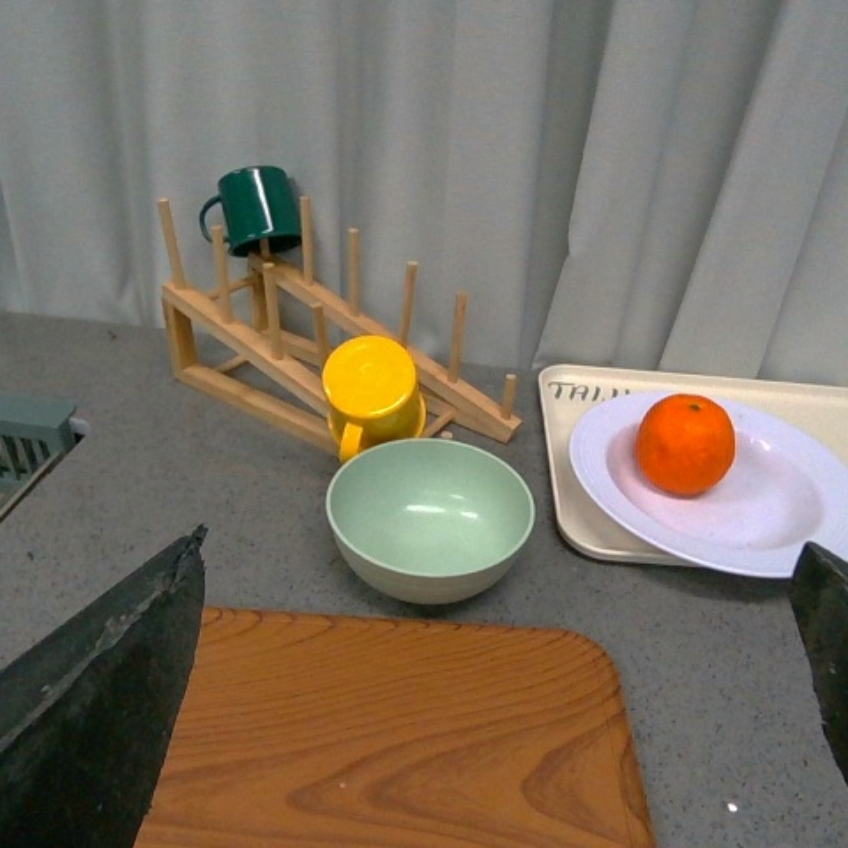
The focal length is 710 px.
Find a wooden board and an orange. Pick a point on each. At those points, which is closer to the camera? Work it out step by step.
Wooden board: pixel (327, 732), depth ≈ 37.3 cm
Orange: pixel (684, 437), depth ≈ 53.0 cm
Comparison: 37.3 < 53.0
Closer: wooden board
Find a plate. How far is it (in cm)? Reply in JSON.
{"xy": [787, 495], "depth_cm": 58.1}
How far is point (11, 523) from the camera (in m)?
0.52
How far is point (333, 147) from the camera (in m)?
0.66
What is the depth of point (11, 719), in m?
0.06
